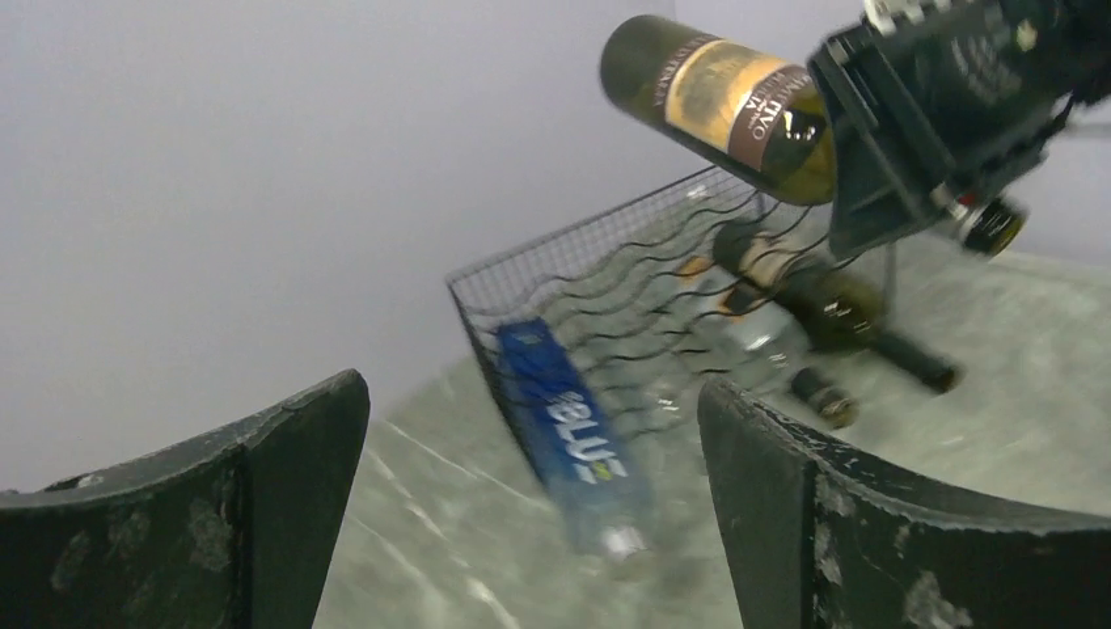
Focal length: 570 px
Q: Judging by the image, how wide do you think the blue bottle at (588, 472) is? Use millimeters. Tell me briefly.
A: The blue bottle at (588, 472) is approximately 75 millimeters in width.
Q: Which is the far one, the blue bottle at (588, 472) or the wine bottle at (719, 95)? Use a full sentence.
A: Of the blue bottle at (588, 472) and the wine bottle at (719, 95), the one with the larger depth is the blue bottle.
